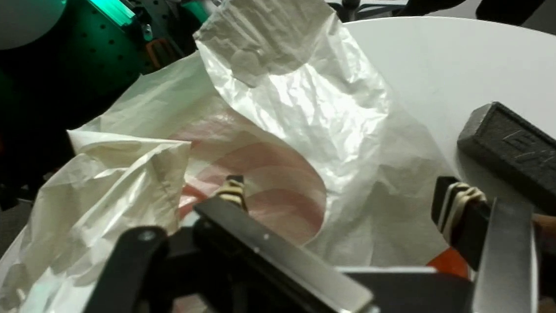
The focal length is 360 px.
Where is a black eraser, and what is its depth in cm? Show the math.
Position in the image: (503, 142)
Edge pixels: (514, 187), (548, 135)
Size in pixels = √((548 - 514)² + (187 - 135)²) = 62 px
Physical size ≈ 5.4 cm
Depth = focal length · physical size / size in pixels = 360 · 5.4 / 62 = 31.4 cm
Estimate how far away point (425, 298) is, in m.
0.083
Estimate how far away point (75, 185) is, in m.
0.257
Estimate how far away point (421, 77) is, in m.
0.364
